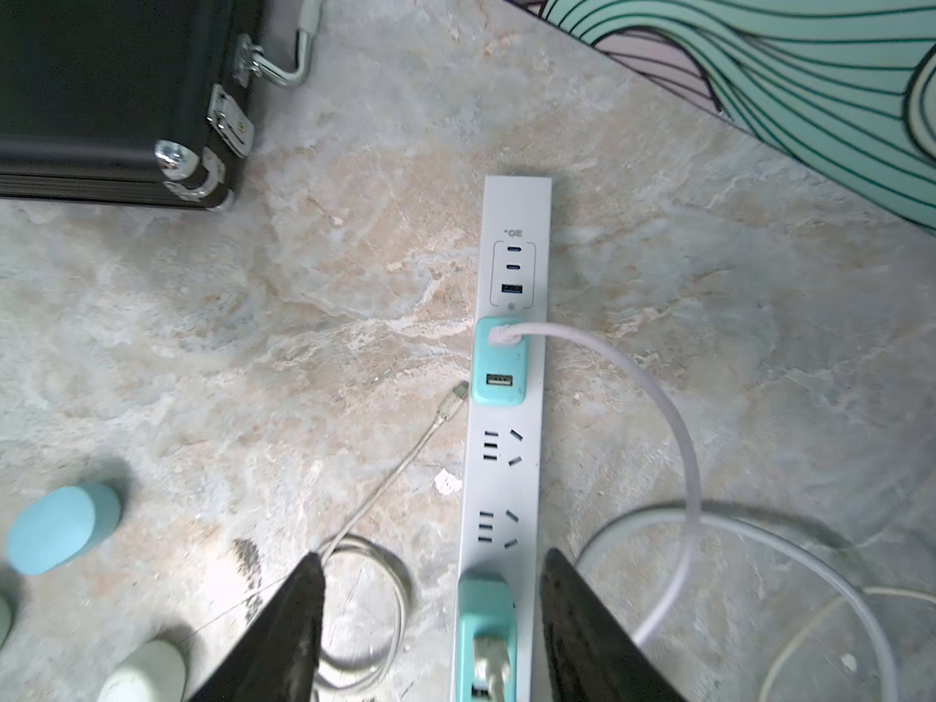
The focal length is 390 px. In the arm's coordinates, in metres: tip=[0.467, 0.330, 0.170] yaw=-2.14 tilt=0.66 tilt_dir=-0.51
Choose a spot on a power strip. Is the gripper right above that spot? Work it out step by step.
Power strip: at (516, 206)
Where the gripper would land: (437, 482)
Offset right in the picture ≈ 0.051 m
Offset up in the picture ≈ 0.162 m
Picture right, in the arm's axes = (cos(yaw), sin(yaw)) = (cos(-2.14), sin(-2.14)) = (-0.539, -0.842)
Picture up, in the arm's axes = (-sin(yaw), cos(yaw)) = (0.842, -0.539)
Move = offset right * picture right + offset up * picture up = 0.051 * (-0.539, -0.842) + 0.162 * (0.842, -0.539) = (0.109, -0.130) m
New position = tip + move = (0.467, 0.330) + (0.109, -0.130) = (0.576, 0.200) m
Length of the move = sqrt(0.109^2 + (-0.130)^2) = 0.170 m
Lined up (within 0.02 m)? 0.170 >= 0.02, so no
